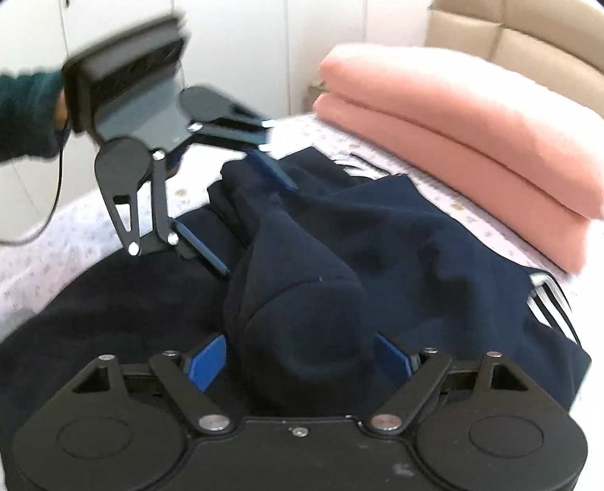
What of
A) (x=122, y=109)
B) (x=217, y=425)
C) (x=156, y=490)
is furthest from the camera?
(x=122, y=109)

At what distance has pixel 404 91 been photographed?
424 mm

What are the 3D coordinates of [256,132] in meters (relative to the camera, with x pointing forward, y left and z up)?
(0.255, 0.042, 0.105)

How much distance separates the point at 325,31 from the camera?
1.165 meters

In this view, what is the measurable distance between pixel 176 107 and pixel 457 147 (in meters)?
0.386

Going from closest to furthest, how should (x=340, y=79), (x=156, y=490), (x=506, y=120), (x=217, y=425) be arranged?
(x=156, y=490)
(x=217, y=425)
(x=506, y=120)
(x=340, y=79)

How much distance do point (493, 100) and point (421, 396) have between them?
0.451 meters

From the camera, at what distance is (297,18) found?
1.051 meters

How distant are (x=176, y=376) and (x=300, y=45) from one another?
1476mm

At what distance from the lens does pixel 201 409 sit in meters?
0.058

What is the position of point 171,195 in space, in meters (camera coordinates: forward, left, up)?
(0.444, 0.215, 0.084)

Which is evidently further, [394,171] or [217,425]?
[394,171]

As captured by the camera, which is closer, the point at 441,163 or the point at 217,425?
the point at 217,425

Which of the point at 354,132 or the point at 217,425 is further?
the point at 354,132

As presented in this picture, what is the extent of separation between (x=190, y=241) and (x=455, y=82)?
18.02 inches

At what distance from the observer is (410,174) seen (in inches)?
18.53

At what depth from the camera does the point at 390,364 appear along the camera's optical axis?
0.346 ft

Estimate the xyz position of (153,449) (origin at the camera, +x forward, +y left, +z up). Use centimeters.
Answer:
(4.1, 2.9, -3.9)

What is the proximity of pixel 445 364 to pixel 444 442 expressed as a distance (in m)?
0.037

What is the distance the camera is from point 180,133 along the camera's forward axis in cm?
22.0

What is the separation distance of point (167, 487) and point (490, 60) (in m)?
1.074

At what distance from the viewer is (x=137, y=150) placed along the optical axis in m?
0.199

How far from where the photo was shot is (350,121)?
1.815 feet
